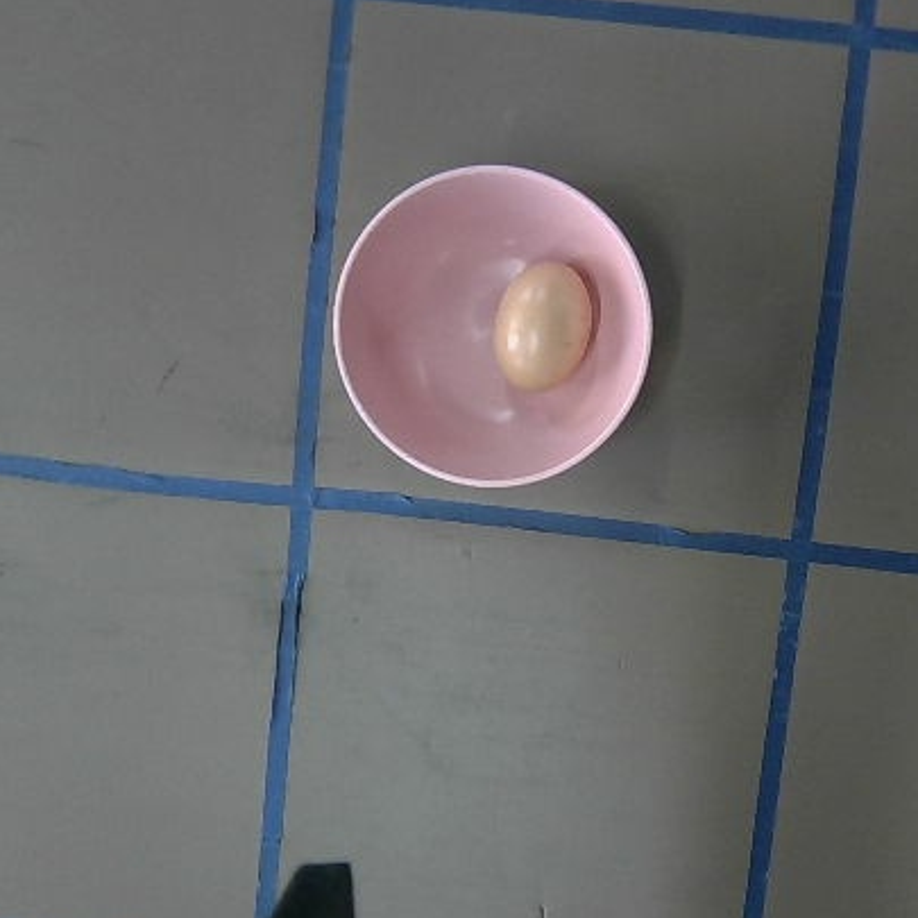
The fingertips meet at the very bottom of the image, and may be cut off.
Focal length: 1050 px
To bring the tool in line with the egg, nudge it left.
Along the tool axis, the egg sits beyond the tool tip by 30.6cm.
